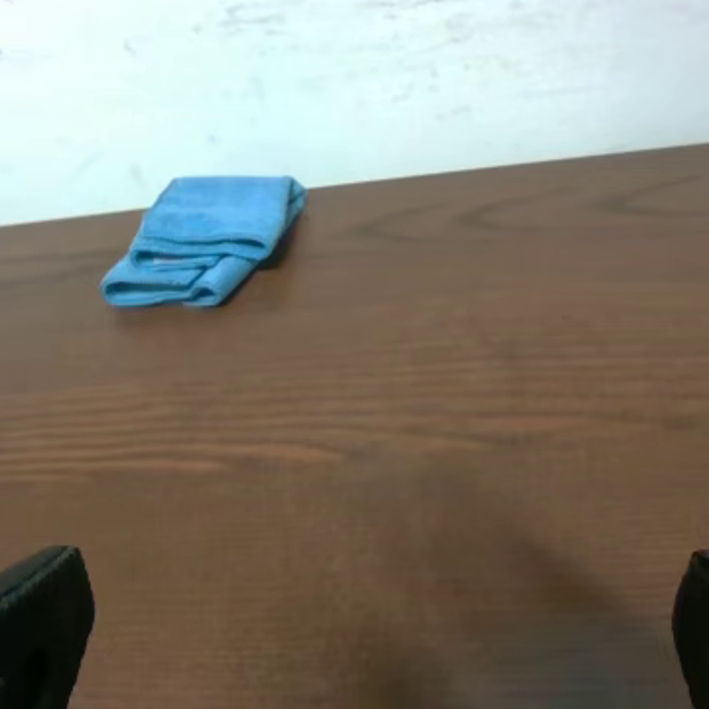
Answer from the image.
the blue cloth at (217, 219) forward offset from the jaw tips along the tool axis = 41 cm
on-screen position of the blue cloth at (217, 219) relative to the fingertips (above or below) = Above
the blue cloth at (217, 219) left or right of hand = Left
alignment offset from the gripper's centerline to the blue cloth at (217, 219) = 12 cm left, 5 cm down
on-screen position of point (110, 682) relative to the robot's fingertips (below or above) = Below
